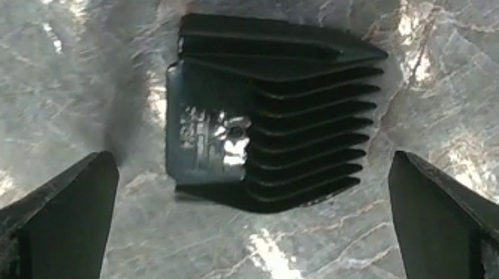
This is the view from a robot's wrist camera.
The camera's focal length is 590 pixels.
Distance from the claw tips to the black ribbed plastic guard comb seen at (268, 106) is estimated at 0.020 m.
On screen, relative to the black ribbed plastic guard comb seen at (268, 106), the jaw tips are lower.
